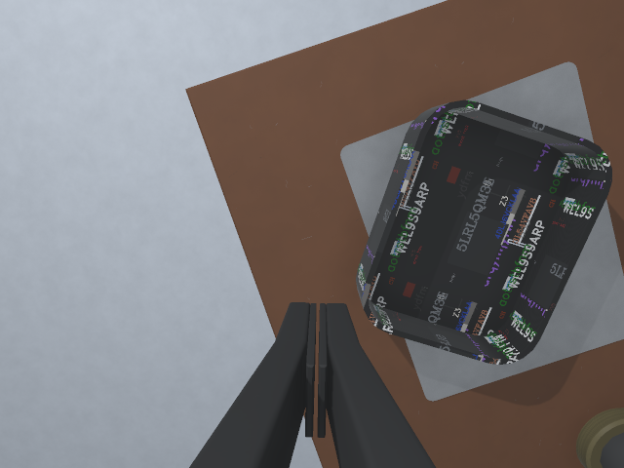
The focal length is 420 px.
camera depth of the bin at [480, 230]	0.422 m.
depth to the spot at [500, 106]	0.399 m.
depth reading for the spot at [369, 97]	0.398 m.
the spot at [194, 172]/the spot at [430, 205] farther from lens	The spot at [194, 172].
